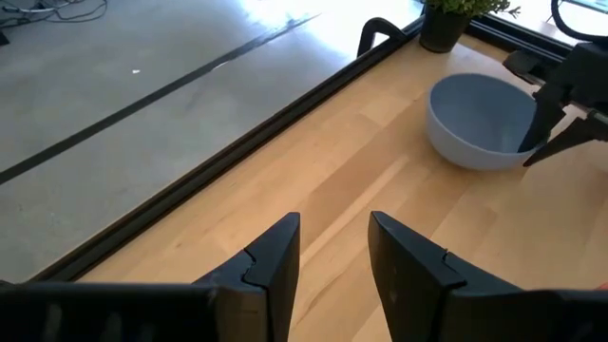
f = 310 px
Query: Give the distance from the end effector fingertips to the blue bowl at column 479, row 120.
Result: It measures 429 millimeters.
